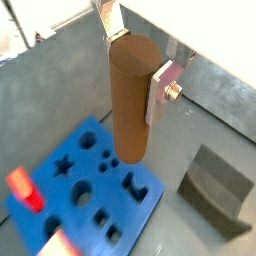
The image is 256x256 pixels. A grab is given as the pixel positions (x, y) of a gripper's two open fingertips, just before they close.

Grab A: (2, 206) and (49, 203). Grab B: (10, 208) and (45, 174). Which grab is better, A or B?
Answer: B

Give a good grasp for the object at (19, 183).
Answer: [[18, 204], [40, 181]]

